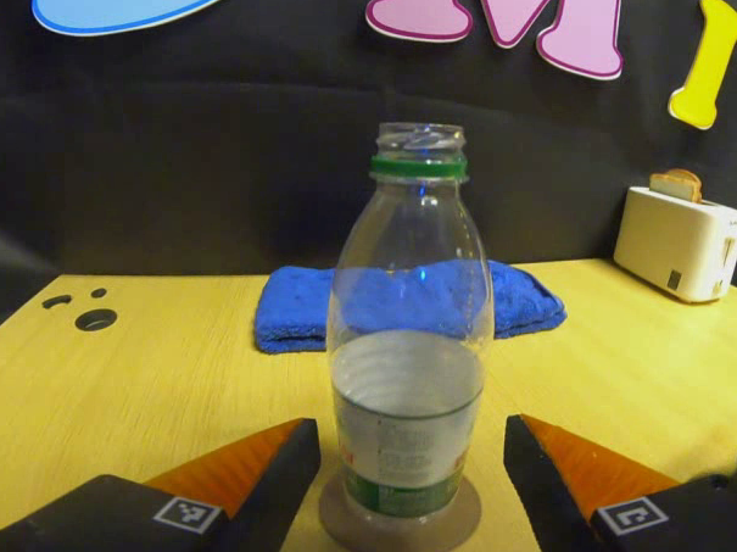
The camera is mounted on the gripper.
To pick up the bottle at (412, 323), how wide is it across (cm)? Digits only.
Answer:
5.3
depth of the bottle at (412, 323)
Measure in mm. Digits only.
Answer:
111
